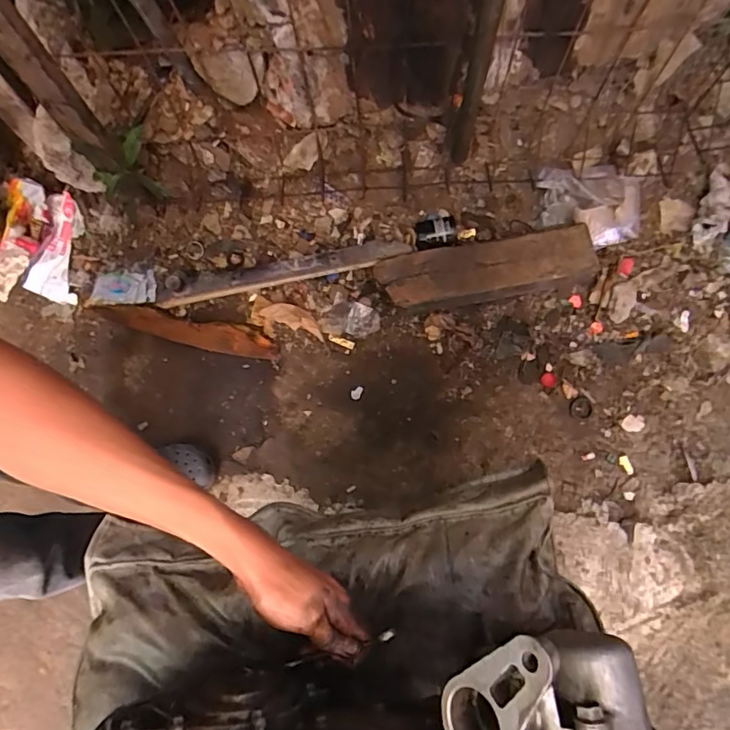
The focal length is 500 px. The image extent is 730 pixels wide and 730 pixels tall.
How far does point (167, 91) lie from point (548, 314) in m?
0.898

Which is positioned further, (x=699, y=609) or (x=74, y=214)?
(x=74, y=214)

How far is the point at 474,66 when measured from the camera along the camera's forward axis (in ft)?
2.566

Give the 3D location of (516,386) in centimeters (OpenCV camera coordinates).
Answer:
(32.8, 4.7, 107.7)

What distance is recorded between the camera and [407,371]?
3.571 ft

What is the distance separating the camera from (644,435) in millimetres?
1044

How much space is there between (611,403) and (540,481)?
64.9 centimetres

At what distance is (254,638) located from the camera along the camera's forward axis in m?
0.470

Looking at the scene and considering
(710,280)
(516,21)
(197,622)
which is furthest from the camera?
(710,280)

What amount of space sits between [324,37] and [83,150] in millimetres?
477

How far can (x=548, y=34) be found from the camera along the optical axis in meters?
0.784

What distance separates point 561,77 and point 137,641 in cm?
110.0

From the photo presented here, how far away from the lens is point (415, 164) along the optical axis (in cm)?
105.4

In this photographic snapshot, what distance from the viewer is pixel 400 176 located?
3.456 feet

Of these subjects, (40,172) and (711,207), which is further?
(40,172)

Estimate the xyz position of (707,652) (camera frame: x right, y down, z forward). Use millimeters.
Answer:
(679, 570, 982)

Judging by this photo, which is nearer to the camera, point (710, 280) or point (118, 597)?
point (118, 597)

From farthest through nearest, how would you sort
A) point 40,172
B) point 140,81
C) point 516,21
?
point 40,172 → point 140,81 → point 516,21

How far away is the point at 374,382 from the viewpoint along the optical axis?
42.67 inches

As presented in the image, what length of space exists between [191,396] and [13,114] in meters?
0.652

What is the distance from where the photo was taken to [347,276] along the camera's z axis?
111.2 centimetres

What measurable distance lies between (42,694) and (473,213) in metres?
1.302

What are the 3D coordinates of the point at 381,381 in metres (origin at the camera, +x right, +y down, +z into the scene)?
(0.036, 0.036, 1.085)
